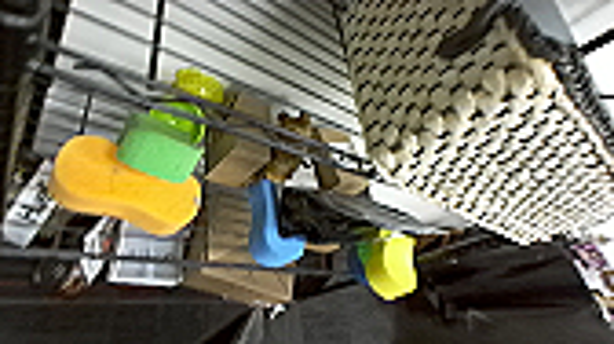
Question: How much farther away does the spot at 224,276 sit than the spot at 447,148? Answer in m. Digits only.
Answer: 0.593

Question: How much farther away does the spot at 316,107 sit than the spot at 228,181? Answer in m. Digits only.
Answer: 0.129

Question: How much farther away does the spot at 546,283 sit than the spot at 385,93? Answer in m. Digits only.
Answer: 0.982

Question: i need the depth for the spot at 462,290
Answer in m. Digits only.
Answer: 1.548

Question: Measure the spot at 224,276 to the spot at 447,148, straight line. Answer in m. Digits only.
Answer: 0.743

